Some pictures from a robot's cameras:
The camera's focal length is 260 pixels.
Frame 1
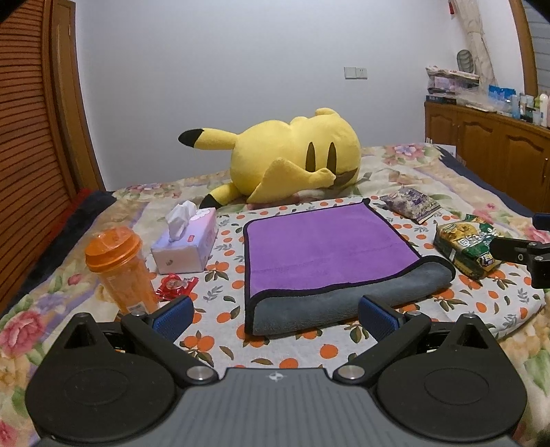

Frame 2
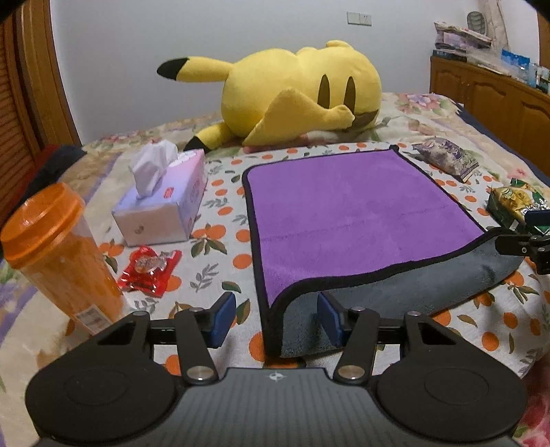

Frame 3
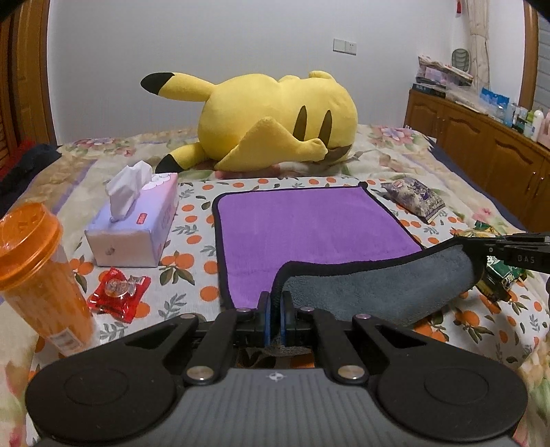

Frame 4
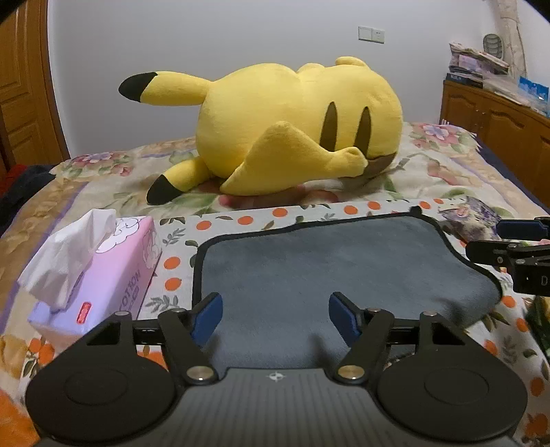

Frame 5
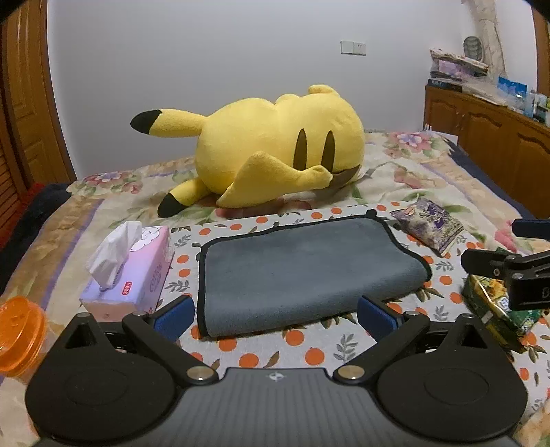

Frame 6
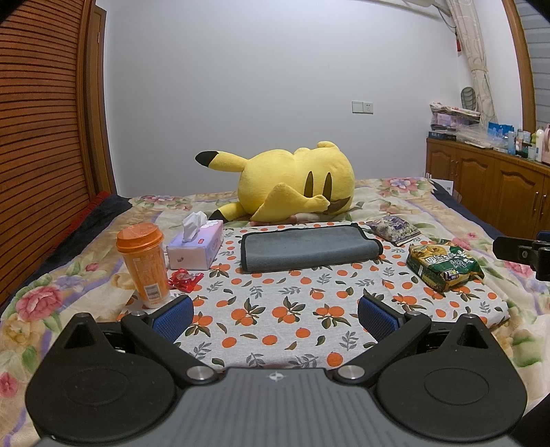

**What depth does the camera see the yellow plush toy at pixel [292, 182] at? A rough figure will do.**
About 77 centimeters.

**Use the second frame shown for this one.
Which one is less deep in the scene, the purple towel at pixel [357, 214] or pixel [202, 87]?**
The purple towel at pixel [357, 214].

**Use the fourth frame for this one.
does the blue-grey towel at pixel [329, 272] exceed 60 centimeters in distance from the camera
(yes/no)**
No.

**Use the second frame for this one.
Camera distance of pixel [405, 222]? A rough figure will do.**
About 28 centimeters.

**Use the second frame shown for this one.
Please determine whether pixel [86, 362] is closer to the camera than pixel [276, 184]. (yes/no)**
Yes.

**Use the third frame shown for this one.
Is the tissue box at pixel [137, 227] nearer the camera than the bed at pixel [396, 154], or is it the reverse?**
The tissue box.

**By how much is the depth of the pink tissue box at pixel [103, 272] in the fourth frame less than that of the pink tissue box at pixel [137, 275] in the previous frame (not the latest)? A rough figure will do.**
9 centimeters.

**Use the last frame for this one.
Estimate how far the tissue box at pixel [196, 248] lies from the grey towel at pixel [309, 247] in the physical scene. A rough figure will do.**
About 24 centimeters.

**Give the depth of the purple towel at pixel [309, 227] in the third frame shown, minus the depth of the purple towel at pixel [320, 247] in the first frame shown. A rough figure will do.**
-8 centimeters.

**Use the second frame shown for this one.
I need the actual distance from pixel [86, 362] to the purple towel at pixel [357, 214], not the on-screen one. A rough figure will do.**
About 30 centimeters.

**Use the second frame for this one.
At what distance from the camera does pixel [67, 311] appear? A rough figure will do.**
About 15 centimeters.

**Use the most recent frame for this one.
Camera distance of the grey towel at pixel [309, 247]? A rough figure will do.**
About 56 centimeters.

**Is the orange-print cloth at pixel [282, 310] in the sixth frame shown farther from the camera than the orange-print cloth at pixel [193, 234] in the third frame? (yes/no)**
Yes.

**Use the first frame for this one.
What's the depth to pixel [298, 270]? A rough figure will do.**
About 40 centimeters.

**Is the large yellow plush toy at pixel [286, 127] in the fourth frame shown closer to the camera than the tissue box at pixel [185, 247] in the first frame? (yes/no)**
Yes.

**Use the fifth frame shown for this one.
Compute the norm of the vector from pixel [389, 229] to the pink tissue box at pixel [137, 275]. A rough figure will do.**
About 38 centimeters.

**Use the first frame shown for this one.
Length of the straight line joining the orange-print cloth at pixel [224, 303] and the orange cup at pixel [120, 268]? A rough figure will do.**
About 15 centimeters.

